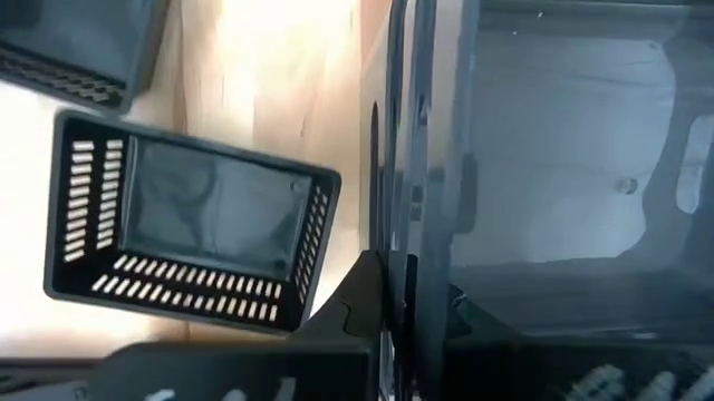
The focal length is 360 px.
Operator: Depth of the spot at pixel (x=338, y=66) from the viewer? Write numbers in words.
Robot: twenty-five centimetres
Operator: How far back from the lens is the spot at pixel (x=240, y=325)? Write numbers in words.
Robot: twenty-three centimetres
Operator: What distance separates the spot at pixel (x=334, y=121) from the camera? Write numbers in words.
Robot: twenty-six centimetres
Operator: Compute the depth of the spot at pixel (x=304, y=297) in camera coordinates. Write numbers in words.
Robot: twenty-four centimetres
